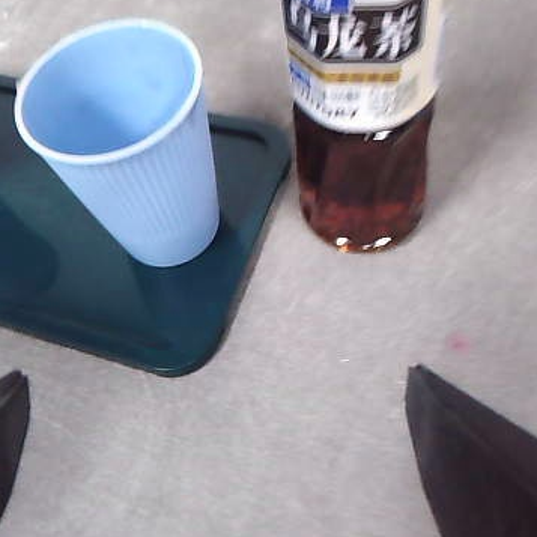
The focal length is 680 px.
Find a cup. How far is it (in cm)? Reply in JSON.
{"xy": [112, 110], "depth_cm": 34.0}
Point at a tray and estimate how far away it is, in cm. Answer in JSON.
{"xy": [15, 256], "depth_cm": 38.3}
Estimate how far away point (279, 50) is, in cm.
43.7
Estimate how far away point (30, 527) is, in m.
0.306
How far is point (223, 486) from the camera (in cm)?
30.0
